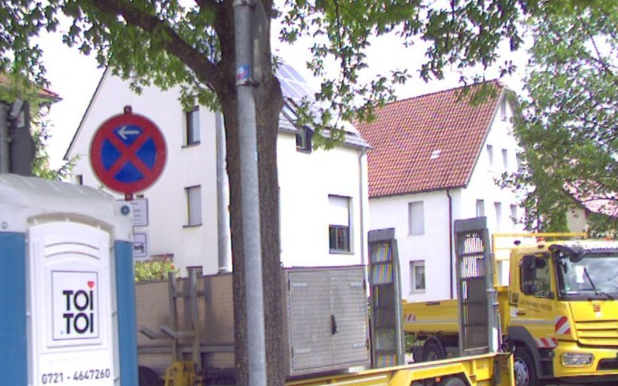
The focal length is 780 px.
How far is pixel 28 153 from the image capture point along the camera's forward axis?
5.90m

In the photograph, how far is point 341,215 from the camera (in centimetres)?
3219

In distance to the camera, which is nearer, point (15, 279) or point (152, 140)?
point (15, 279)

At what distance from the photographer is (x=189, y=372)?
770cm

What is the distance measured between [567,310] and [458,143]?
29088 millimetres

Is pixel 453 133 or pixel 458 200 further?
pixel 453 133

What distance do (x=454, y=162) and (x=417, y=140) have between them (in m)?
3.64

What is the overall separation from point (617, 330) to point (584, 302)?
69 cm

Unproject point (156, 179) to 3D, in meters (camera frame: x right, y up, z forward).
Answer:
(-1.14, 0.10, 5.80)

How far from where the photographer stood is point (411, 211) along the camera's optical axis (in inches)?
1635

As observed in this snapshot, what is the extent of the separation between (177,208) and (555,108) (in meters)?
14.2

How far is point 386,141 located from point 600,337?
3247 cm

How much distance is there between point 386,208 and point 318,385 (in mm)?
35124

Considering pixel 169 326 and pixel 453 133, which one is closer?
pixel 169 326

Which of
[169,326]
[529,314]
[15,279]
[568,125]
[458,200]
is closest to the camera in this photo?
[15,279]

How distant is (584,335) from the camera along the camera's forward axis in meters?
13.3

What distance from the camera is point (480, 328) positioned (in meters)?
11.5

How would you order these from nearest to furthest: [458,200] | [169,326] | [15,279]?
[15,279] → [169,326] → [458,200]

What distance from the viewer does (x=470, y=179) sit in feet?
130

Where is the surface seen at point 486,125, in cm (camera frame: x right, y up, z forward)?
(893, 317, 4279)

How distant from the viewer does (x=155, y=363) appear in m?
8.27

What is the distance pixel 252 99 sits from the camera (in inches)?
141

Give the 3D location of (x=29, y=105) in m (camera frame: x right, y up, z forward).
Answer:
(-2.16, 0.66, 5.95)
